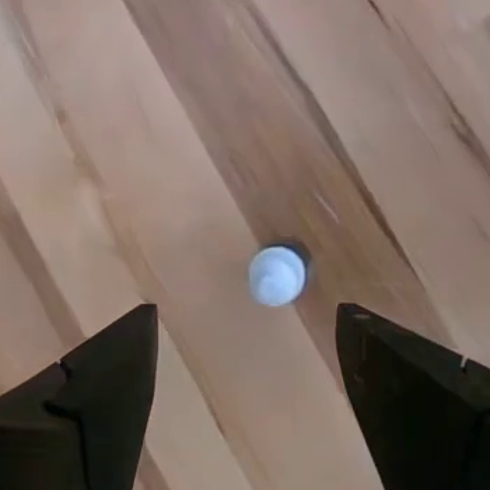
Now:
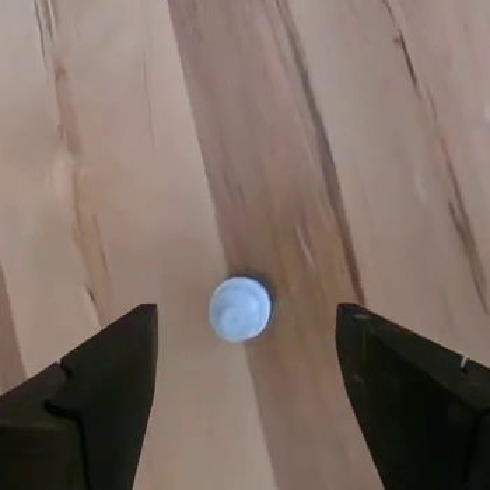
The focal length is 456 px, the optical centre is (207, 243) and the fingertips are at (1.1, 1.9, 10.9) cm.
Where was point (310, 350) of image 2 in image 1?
[355, 294]
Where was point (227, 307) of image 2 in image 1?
[262, 277]
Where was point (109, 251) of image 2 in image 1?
[150, 255]
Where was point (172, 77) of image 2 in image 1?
[159, 86]
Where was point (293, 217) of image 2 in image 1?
[304, 180]
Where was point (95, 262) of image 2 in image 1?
[141, 270]
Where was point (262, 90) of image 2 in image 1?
[242, 72]
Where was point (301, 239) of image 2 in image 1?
[318, 196]
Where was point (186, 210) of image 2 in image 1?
[207, 202]
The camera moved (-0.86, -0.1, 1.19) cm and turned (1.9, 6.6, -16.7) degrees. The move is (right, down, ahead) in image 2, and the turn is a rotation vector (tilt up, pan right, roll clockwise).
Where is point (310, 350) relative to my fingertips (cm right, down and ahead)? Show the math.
In image 1: (355, 294)
Lens distortion: small
Without the rotation = (355, 294) rotated by (-1.9, -6.6, 16.7) degrees = (278, 340)
Disparity in x = 278 - 310 = -32 px
Pixels from centre = 278 - 207 = 71 px
Depth = (focal length × move right - pixels from centre × move ahead) / disparity = (456 × (-0.86) - 71 × 1.19) / (-32) = (-392.16 - 84.49) / (-32) = -476.65 / (-32) = 14.9 cm
Right of the camera = (x - centre x) × depth / focal length = (310 - 207) × 14.9 / 456 = 3.4 cm
Down from the camera = (y - centre y) × depth / focal length = (350 - 243) × 14.9 / 456 = 3.5 cm
From the fingertips = (right, down, depth) - fingertips = (3.4, 3.5, 14.9) - (1.1, 1.9, 10.9) = (2.3, 1.6, 4.0) cm
Between the fingers? no
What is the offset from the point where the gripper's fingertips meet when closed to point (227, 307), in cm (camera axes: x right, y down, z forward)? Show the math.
In image 1: (262, 277)
Lens distortion: small
Without the rotation = (262, 277) rotated by (-1.9, -6.6, 16.7) degrees = (196, 299)
Disparity in x = 196 - 227 = -31 px
Pixels from centre = 196 - 207 = -11 px
Depth = (focal length × move right - pixels from centre × move ahead) / disparity = (456 × (-0.86) - (-11) × 1.19) / (-31) = (-392.16 - (-13.09)) / (-31) = -379.07 / (-31) = 12.2 cm
Right of the camera = (x - centre x) × depth / focal length = (227 - 207) × 12.2 / 456 = 0.5 cm
Down from the camera = (y - centre y) × depth / focal length = (307 - 243) × 12.2 / 456 = 1.7 cm
From the fingertips = (right, down, depth) - fingertips = (0.5, 1.7, 12.2) - (1.1, 1.9, 10.9) = (-0.6, -0.2, 1.3) cm
Between the fingers? maybe
